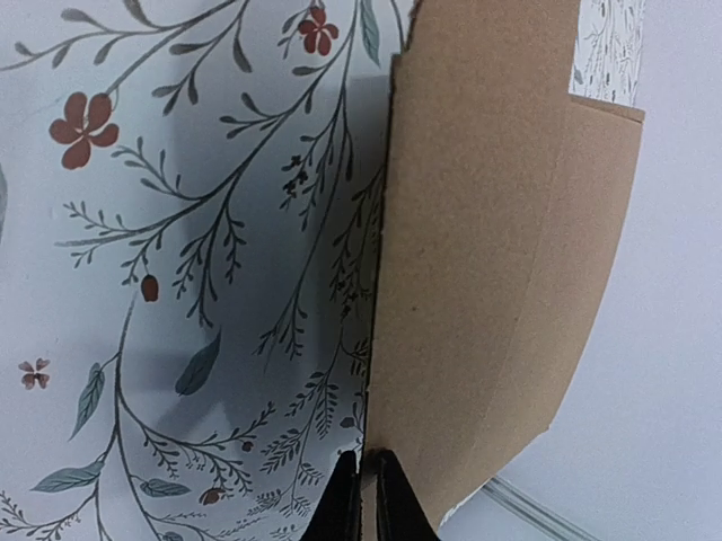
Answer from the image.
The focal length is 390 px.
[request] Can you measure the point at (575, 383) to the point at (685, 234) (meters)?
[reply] Close to 0.283 meters.
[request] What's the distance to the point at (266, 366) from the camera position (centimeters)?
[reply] Roughly 14.0 centimeters from the viewpoint.
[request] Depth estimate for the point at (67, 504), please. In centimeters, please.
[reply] Its depth is about 9.4 centimeters.
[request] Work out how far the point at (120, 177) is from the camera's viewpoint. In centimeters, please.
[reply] About 8.3 centimeters from the camera.
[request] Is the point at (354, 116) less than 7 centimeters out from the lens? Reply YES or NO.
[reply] NO
